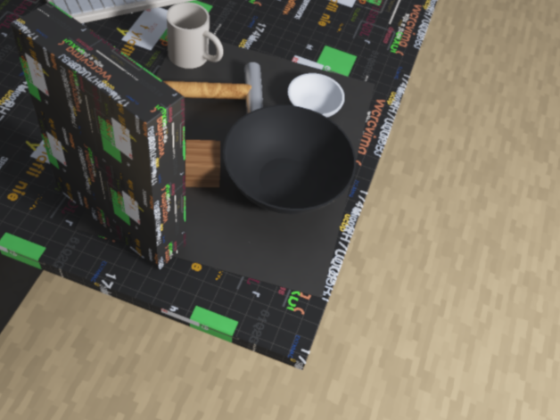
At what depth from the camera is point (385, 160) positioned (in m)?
2.206

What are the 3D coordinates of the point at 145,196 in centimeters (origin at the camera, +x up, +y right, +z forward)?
(1.6, -15.5, 77.7)

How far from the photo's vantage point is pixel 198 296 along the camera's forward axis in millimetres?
897

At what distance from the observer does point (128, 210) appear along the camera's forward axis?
2.751ft

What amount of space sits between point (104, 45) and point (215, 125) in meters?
0.362

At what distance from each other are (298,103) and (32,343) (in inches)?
41.54

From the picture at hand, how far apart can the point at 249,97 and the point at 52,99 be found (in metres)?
0.372

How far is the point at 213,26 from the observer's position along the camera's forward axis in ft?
3.913

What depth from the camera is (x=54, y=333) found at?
1.757m

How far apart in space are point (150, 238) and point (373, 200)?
4.398ft

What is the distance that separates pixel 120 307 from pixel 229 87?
93.7 cm

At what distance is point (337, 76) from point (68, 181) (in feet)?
1.629

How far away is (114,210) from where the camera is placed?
34.37 inches

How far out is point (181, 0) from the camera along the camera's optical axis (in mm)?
1211

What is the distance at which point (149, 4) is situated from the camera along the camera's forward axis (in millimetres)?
1187

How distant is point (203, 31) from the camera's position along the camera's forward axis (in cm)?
107.6

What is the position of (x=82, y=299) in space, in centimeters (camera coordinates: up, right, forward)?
(-24.1, -53.3, 181.8)

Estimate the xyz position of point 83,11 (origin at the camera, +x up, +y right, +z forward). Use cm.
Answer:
(34.0, -33.6, 115.1)
